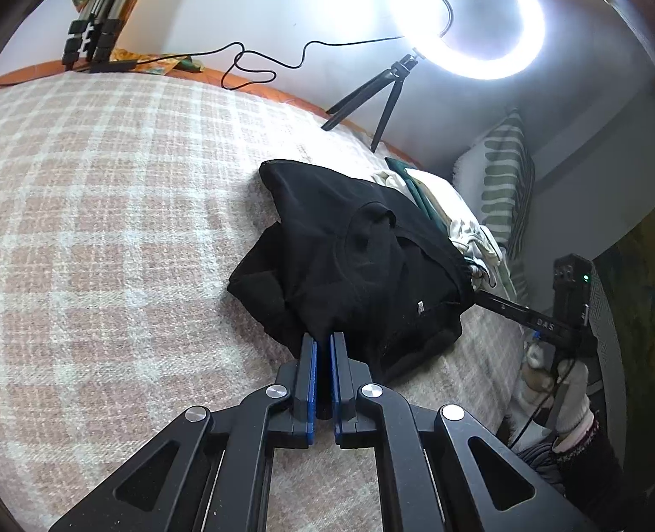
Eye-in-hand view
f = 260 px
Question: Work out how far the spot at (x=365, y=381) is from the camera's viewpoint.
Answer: About 0.08 m

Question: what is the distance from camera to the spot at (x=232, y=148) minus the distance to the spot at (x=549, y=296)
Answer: About -0.84 m

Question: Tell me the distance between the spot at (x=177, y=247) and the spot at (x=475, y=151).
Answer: About 0.85 m

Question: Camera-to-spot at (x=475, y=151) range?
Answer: About 0.68 m

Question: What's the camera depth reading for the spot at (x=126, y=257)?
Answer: About 0.12 m

